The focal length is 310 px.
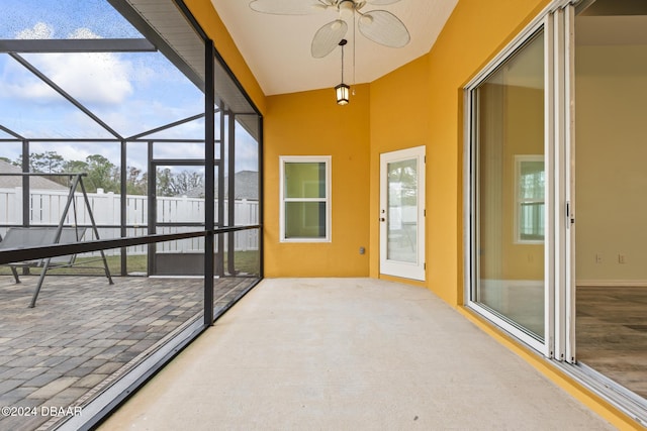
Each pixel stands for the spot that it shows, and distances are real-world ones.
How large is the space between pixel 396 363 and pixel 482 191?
6.33ft

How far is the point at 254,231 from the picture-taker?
500cm

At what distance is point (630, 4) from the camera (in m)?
3.22

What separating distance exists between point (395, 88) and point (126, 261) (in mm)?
4642

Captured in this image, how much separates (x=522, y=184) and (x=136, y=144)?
13.4ft

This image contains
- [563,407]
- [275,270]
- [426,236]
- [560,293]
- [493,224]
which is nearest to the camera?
[563,407]

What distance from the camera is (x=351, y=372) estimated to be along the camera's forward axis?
1989 millimetres

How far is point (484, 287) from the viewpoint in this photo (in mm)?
3053

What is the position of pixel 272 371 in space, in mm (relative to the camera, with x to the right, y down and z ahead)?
(-332, 1019, 2008)

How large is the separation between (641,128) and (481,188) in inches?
125

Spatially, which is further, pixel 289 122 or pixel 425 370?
pixel 289 122

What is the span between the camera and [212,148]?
2824 millimetres

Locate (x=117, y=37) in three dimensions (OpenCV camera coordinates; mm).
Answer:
(-1744, -1508, 2617)

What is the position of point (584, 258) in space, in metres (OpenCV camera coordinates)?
(3.74, 0.62, 4.42)

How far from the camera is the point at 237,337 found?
2592 mm

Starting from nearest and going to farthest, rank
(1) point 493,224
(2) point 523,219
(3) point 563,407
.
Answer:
(3) point 563,407 < (2) point 523,219 < (1) point 493,224

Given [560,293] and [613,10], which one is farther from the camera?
[613,10]

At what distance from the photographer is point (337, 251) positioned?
17.0 feet

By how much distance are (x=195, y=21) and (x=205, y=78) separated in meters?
0.45

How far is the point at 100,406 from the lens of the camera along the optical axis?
1.59 m

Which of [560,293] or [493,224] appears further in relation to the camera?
[493,224]

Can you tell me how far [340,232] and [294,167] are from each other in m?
1.36

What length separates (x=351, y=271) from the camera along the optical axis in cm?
517
